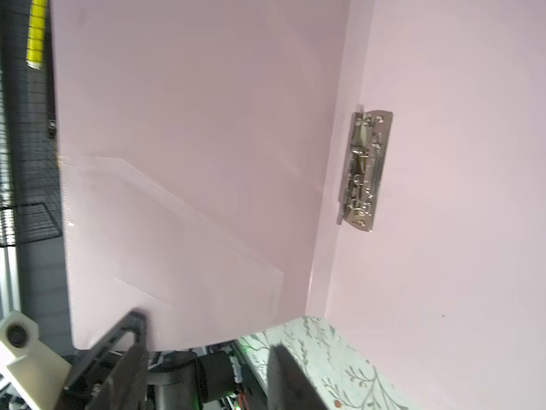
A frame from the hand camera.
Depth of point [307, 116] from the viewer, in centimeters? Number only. 27.3
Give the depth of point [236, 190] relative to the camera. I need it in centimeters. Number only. 25.2
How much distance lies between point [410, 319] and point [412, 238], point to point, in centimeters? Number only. 5.9
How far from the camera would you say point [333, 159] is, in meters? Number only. 0.300
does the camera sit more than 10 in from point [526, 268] No
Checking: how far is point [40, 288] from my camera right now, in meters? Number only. 0.584
